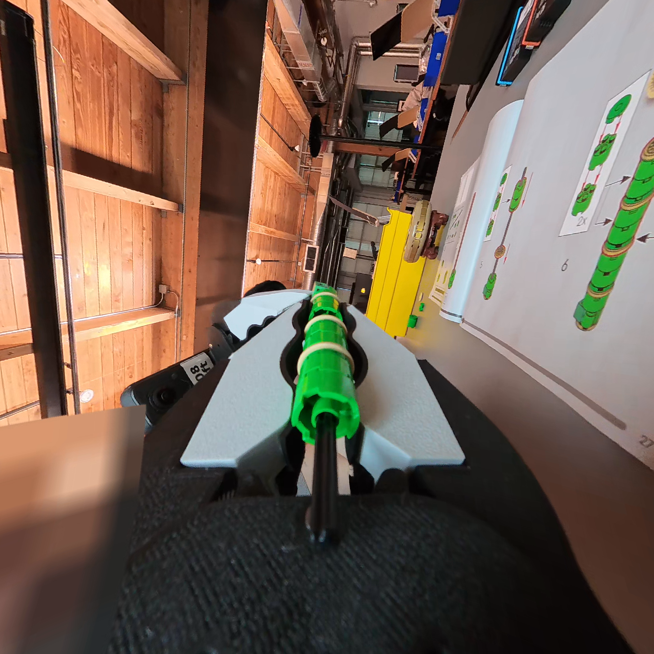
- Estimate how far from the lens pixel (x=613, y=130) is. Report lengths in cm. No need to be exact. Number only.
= 11
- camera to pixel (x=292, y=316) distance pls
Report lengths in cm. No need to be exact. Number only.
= 12
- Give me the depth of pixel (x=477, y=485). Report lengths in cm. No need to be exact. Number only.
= 6
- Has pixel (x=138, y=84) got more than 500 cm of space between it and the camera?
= no
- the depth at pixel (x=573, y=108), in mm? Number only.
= 140
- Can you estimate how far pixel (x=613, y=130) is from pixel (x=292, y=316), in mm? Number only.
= 150
